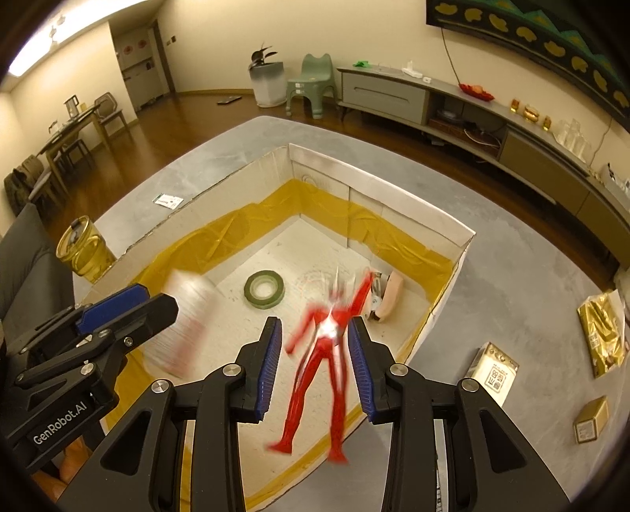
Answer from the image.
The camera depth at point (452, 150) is 52 in.
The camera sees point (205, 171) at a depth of 19 in.
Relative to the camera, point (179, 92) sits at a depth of 138 in.
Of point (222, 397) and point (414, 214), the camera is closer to point (222, 397).
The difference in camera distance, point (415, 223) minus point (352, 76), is -41 in.
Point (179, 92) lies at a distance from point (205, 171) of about 200 in.
